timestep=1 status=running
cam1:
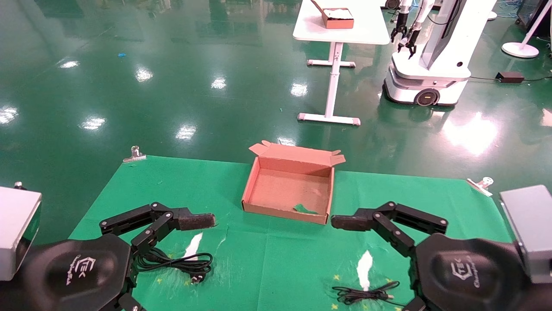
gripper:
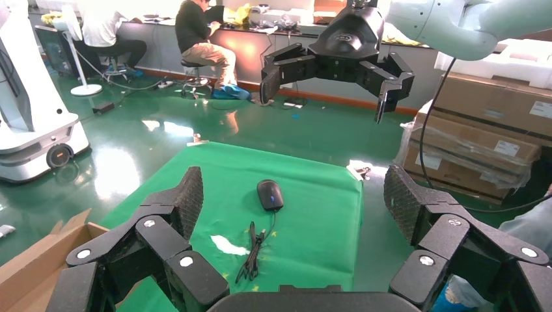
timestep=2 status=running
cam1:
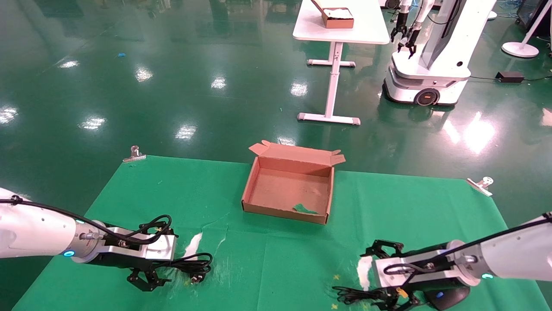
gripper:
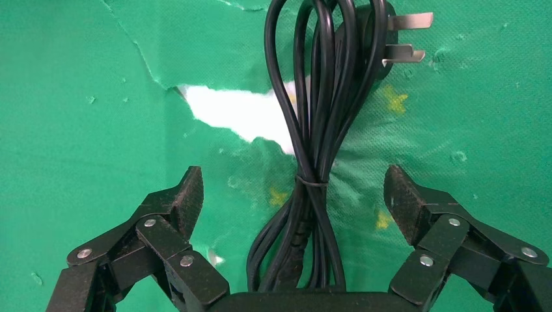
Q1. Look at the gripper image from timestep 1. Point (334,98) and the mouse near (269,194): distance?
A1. 2.92 meters

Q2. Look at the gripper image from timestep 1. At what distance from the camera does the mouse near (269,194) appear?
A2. 0.72 meters

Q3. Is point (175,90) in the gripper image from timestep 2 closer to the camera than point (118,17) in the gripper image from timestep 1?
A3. yep

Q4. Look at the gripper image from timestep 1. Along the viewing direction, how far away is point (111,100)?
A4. 3.29 meters

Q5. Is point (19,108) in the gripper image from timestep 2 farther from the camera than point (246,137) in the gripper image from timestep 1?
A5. nope

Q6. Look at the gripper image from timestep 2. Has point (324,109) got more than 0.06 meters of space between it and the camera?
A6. yep

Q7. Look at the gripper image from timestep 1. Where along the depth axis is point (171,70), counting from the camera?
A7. 3.97 meters

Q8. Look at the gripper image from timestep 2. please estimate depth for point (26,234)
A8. 0.27 meters

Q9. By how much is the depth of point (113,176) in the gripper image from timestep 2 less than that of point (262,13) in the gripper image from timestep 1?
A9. 3.25 meters

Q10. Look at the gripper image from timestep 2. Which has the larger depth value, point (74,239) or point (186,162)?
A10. point (74,239)

